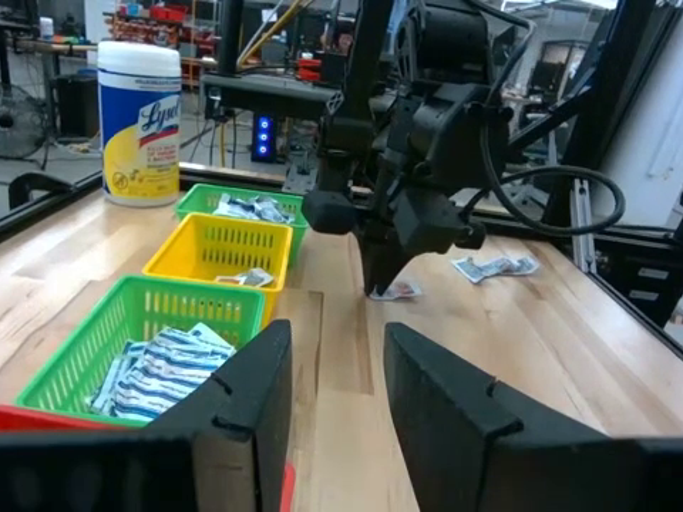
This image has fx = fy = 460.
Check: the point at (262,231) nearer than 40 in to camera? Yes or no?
Yes

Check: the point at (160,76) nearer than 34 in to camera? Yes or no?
Yes

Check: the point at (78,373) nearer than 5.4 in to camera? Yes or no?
No

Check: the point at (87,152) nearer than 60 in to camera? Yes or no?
No

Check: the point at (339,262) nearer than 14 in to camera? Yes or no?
No

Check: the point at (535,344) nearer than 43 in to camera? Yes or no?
Yes

